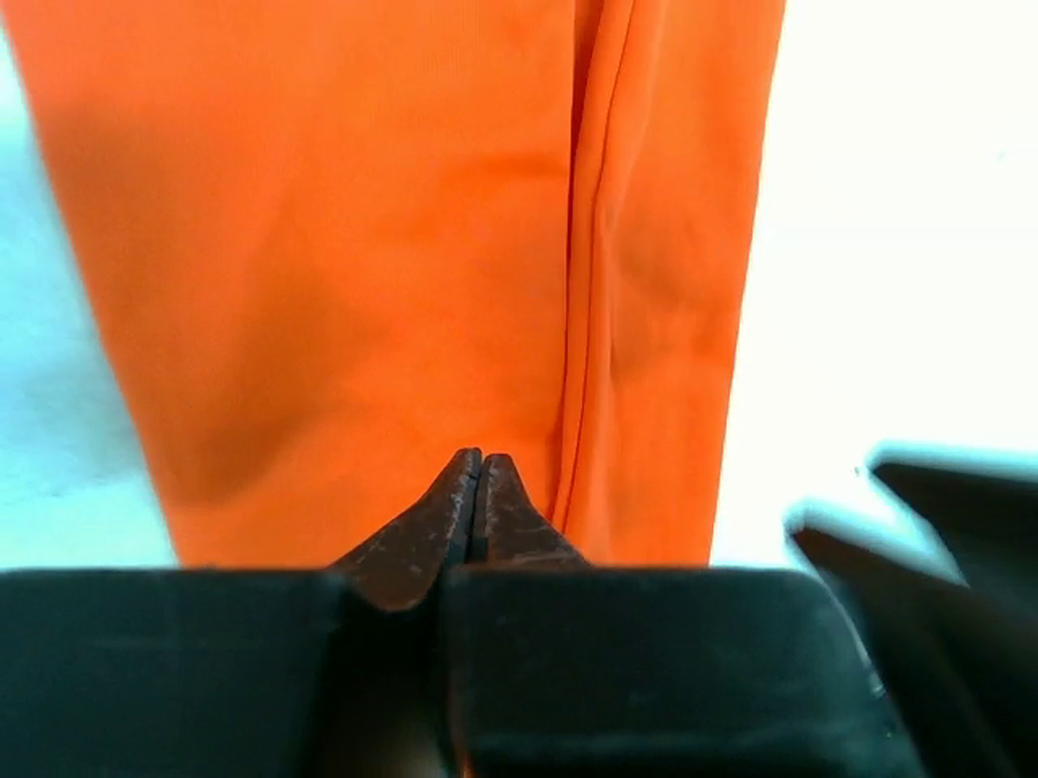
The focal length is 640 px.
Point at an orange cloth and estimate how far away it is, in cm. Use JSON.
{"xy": [386, 235], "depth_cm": 18.2}
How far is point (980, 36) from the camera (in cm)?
27.1
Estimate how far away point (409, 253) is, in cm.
18.7
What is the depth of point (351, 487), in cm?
20.0
